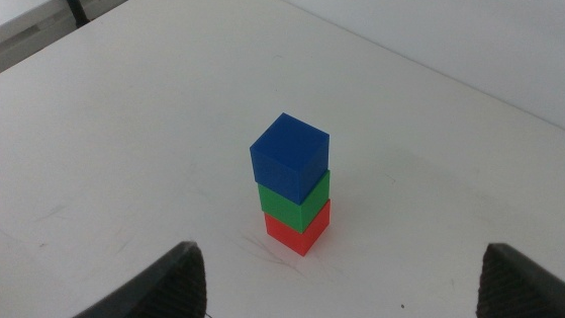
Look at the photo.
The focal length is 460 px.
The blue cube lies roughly 0.273m from the fingertips.
